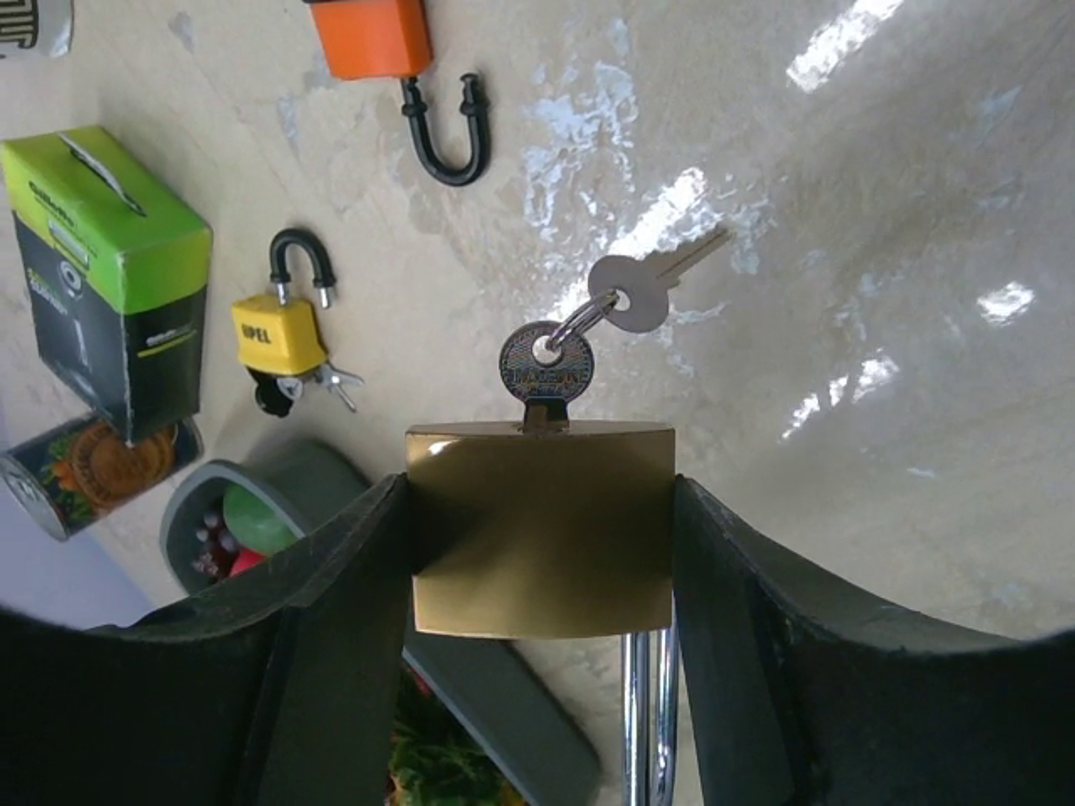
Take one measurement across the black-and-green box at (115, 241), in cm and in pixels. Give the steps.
Real span ≈ 19.9 cm
Opposite edges: (92, 126), (153, 432)
Apparent span = √((153 - 92)² + (432 - 126)²) = 312 px
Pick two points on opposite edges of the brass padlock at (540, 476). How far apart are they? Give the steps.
Real span ≈ 6.8 cm
Opposite edges: (540, 323), (540, 637)
Apparent span = 637 - 323 = 314 px
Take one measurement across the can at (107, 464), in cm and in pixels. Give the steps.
Real span ≈ 6.7 cm
Opposite edges: (79, 418), (129, 500)
Apparent span = √((129 - 79)² + (500 - 418)²) = 96 px
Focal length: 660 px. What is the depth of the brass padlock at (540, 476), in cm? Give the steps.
Distance = focal length · real span / apparent span = 660 · 6.8 / 314 = 14.3 cm
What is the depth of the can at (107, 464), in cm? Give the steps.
Distance = focal length · real span / apparent span = 660 · 6.7 / 96 = 46.1 cm
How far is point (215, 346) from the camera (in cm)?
43.6
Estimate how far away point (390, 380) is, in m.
0.354
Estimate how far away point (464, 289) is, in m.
0.294
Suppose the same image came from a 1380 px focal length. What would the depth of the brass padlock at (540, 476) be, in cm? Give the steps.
Distance = focal length · real span / apparent span = 1380 · 6.8 / 314 = 29.9 cm
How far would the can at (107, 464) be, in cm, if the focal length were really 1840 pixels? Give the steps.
Distance = focal length · real span / apparent span = 1840 · 6.7 / 96 = 128.4 cm
